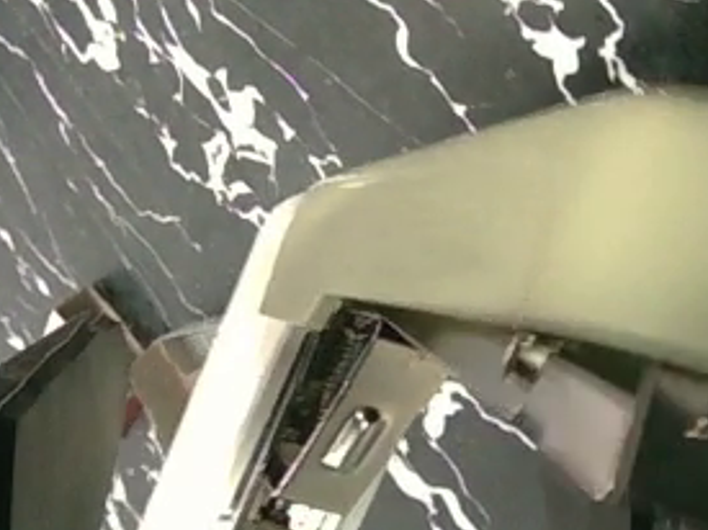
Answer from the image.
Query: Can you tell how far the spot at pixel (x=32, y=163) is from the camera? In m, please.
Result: 0.360
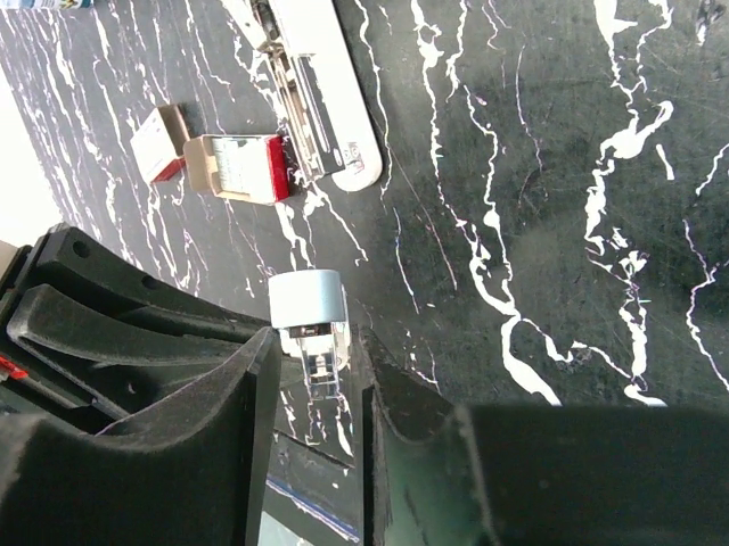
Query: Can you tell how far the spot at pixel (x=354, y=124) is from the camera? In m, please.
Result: 0.224
